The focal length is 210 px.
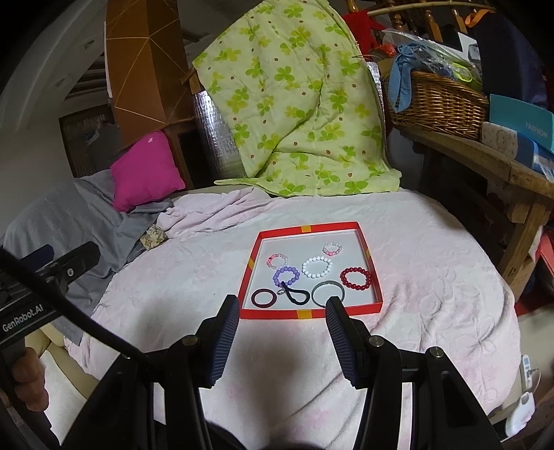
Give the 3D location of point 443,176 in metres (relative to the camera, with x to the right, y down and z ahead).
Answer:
(0.884, -0.367, 0.868)

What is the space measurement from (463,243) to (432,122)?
1.374 feet

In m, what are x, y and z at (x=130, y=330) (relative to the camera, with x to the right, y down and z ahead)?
(-0.374, 0.215, 0.401)

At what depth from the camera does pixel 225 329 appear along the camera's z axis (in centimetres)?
9.2

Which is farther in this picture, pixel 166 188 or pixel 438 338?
pixel 166 188

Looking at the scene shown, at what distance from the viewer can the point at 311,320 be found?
361mm

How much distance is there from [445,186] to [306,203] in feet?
2.685

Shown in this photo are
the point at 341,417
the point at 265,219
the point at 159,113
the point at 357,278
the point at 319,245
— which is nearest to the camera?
the point at 341,417

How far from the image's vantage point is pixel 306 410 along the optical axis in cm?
23.6

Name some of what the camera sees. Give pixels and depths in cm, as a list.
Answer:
- pale pink blanket (433,294): 33.6 cm

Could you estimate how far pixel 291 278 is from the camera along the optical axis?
1.457 feet

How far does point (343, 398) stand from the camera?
0.237 m

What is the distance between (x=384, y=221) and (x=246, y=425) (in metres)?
0.601

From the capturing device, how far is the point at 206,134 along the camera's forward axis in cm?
107.5

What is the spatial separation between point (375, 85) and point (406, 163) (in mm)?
464

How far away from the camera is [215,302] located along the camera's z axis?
1.460ft

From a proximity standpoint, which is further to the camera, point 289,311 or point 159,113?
point 159,113

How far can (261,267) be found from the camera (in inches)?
19.73
